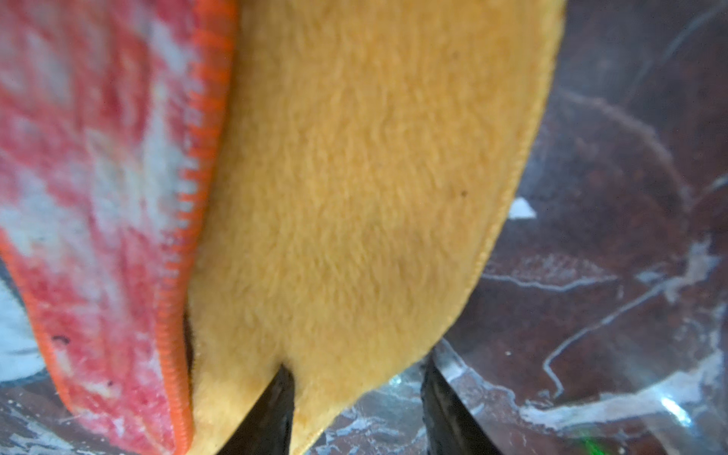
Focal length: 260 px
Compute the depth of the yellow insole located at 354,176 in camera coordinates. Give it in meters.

0.059

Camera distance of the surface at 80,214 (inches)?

2.4

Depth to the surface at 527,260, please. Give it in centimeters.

7.1

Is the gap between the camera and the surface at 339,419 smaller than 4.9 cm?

no

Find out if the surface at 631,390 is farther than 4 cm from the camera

yes

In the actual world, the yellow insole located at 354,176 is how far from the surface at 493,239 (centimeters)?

3.8

